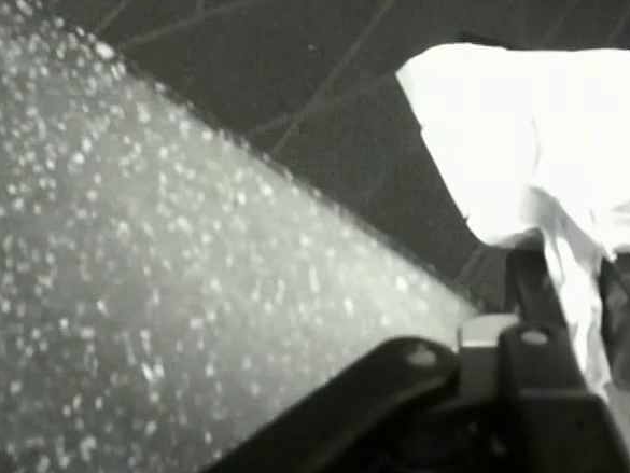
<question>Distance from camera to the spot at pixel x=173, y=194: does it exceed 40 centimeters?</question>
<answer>no</answer>
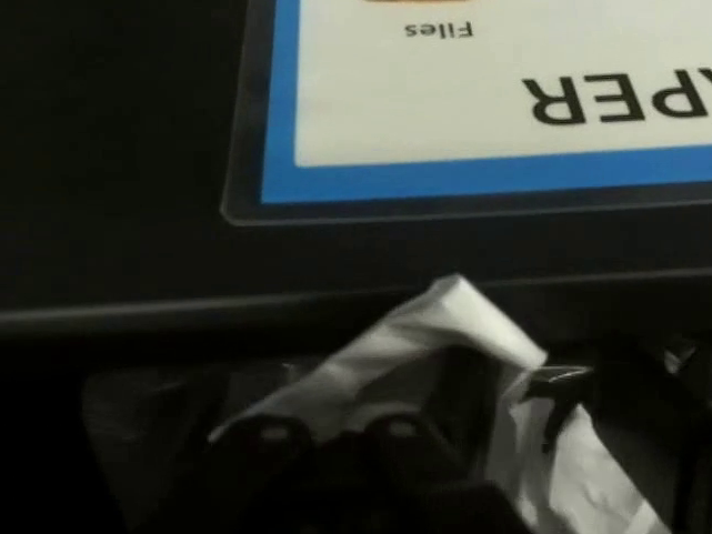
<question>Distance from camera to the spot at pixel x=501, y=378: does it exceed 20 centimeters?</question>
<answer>no</answer>
